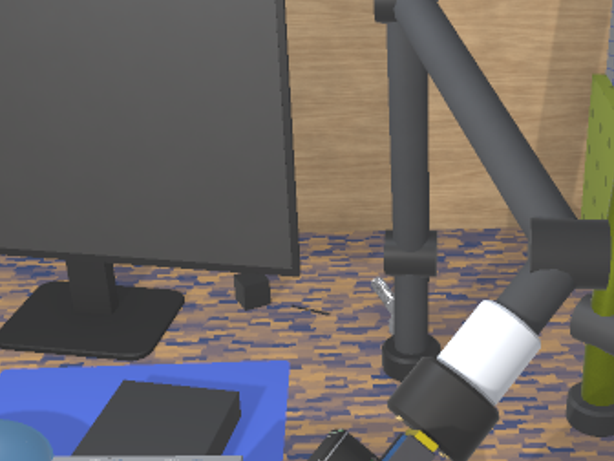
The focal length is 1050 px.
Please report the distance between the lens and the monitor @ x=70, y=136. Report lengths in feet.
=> 4.4
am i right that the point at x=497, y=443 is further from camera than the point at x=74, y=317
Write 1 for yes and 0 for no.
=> 0
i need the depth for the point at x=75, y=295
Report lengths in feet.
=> 4.8
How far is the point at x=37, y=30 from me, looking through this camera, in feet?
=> 4.2
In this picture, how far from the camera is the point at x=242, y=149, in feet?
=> 4.2
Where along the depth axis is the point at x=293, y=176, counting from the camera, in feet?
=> 4.2
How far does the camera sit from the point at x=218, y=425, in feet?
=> 3.9
